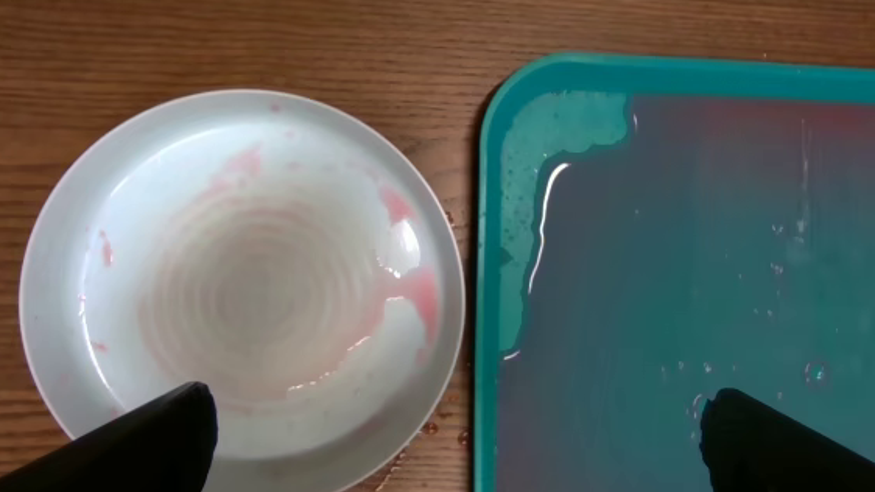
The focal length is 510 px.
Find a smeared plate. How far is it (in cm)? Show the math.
Location: (243, 268)
Opposite edges: (53, 192), (437, 398)
Size in the image = sqrt((437 - 53)**2 + (398 - 192)**2) = 436 px
True size ~ 18.8 cm
Depth = focal length * true size / size in the image = 510 * 18.8 / 436 = 22.0 cm
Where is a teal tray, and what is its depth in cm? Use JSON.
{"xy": [561, 123], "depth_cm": 26.6}
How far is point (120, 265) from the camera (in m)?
0.23
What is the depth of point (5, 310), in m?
0.23
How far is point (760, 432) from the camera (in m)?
0.08
